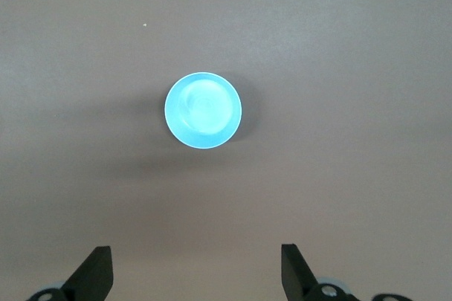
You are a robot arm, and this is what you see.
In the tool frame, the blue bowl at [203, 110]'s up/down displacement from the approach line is 8.1 cm up.
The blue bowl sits 48.9 cm from the camera.
